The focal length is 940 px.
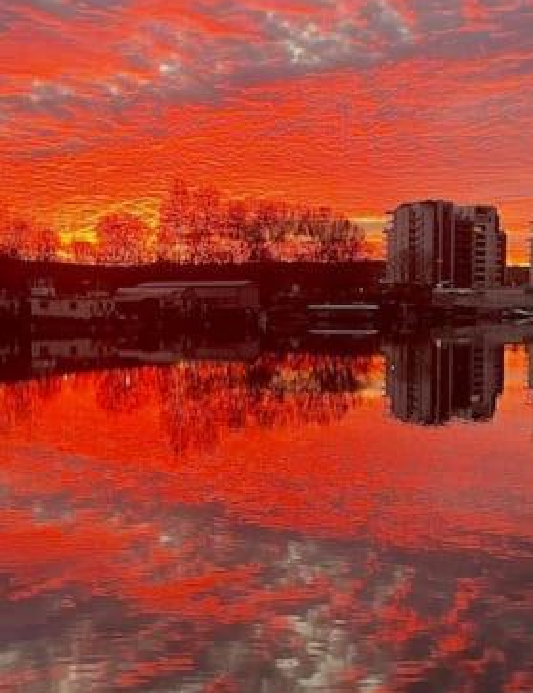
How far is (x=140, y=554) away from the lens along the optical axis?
55.4 ft

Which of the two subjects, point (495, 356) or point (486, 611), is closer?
point (486, 611)

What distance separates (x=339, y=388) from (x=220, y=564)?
1304 inches

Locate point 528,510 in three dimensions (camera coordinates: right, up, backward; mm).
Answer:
(5656, -3564, -20343)

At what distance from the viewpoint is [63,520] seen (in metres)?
19.4

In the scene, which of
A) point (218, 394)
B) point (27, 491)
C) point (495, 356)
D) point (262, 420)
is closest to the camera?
point (27, 491)

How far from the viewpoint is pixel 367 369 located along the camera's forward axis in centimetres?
6425

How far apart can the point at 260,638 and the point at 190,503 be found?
29.2 feet

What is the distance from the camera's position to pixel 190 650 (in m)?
12.1

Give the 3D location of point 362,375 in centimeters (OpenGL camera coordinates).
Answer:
(597, -183, -5889)

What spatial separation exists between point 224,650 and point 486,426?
23.3m

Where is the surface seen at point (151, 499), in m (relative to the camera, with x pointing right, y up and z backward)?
(-2.65, -3.54, -21.62)

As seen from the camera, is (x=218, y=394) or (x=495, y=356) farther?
(x=495, y=356)

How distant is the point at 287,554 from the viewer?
16858mm

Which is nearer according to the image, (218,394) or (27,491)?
(27,491)

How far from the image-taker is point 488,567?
15896 millimetres

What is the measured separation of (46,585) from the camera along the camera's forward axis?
1496cm

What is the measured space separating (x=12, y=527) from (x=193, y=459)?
8995 millimetres

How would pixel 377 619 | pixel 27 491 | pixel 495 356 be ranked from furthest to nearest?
pixel 495 356 → pixel 27 491 → pixel 377 619

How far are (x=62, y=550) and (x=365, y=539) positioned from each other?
224 inches

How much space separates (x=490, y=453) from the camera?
2791 cm

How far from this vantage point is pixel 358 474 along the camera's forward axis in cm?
2483

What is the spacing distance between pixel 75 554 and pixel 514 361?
197 ft
